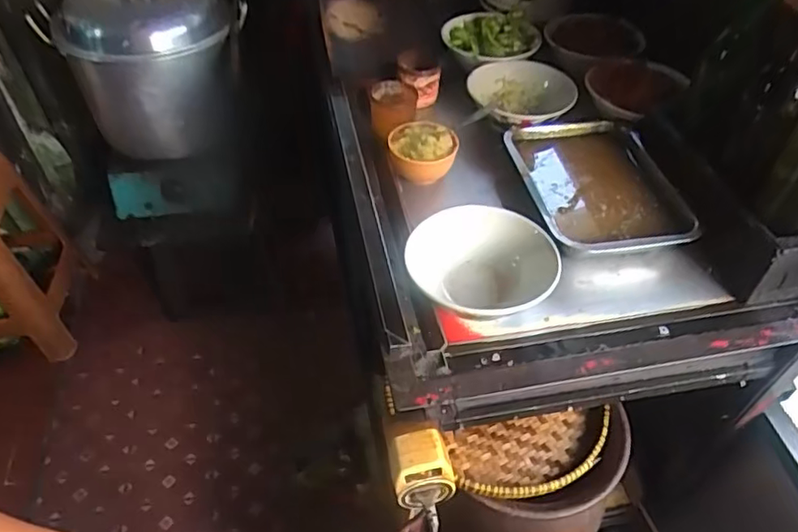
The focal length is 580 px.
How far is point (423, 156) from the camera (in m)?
0.723
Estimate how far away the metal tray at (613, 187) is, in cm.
72.9
